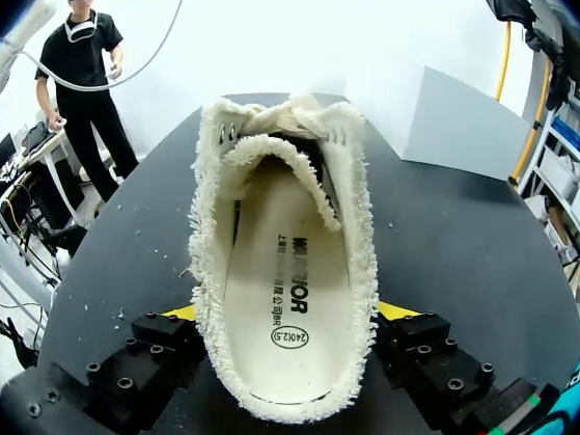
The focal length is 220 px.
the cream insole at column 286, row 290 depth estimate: 102 millimetres
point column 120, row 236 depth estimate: 162 millimetres
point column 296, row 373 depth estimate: 72 millimetres
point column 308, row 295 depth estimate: 99 millimetres
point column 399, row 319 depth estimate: 76 millimetres
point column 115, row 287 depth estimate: 124 millimetres
